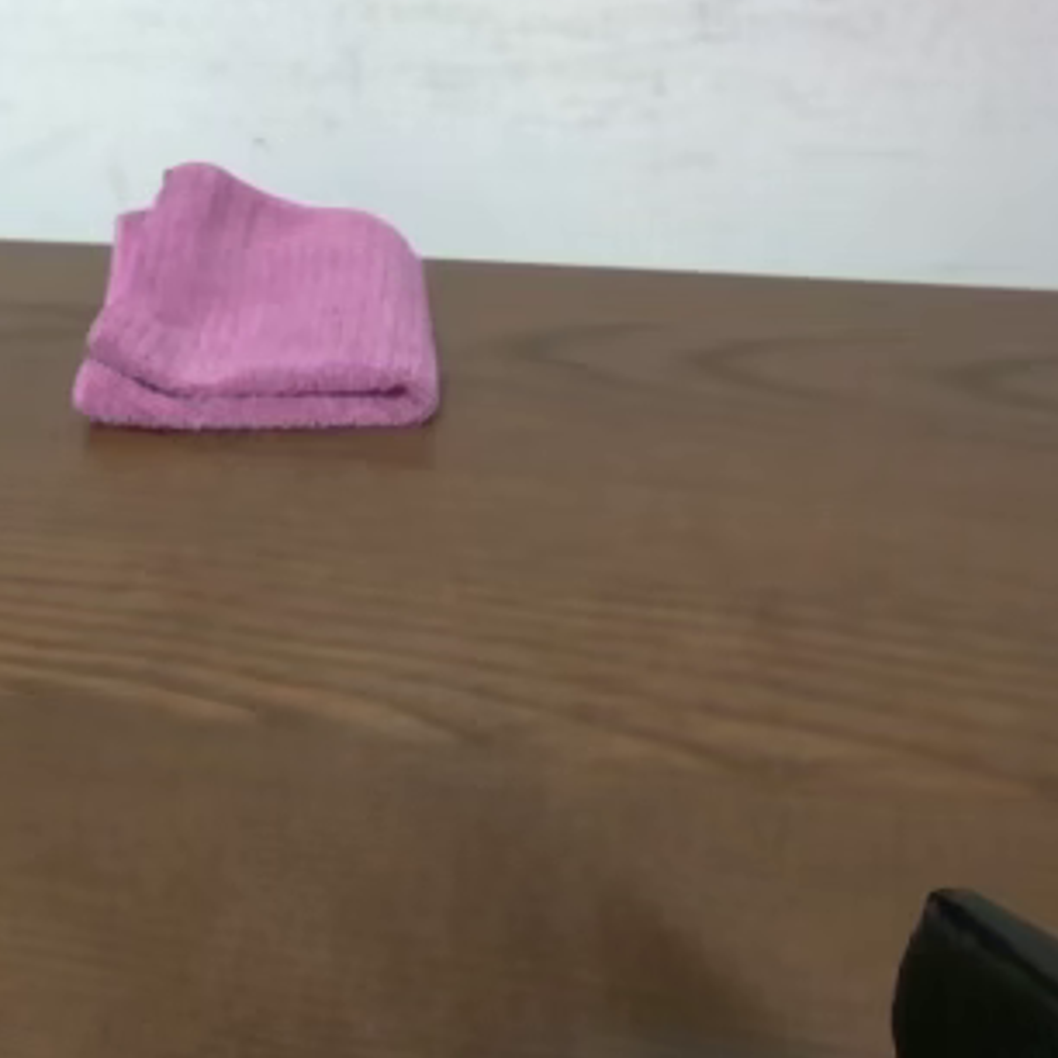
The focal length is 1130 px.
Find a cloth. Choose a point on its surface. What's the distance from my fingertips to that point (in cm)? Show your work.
Where the fingertips would meet: pixel (362, 938), depth: about 9.5 cm
Cloth: pixel (264, 319), depth: about 48.6 cm
Ahead = object depth - fingertip depth = 48.6 - 9.5 = 39.1 cm
Right of the fingertips: about -4.6 cm
Down from the fingertips: about -12.9 cm
Straight-line distance = sqrt(ahead^2 + right^2 + down^2) = sqrt(39.1^2 + (-4.6)^2 + (-12.9)^2) = 41.4 cm
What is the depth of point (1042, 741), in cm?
32.3
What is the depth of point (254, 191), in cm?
51.8
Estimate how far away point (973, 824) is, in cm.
29.9
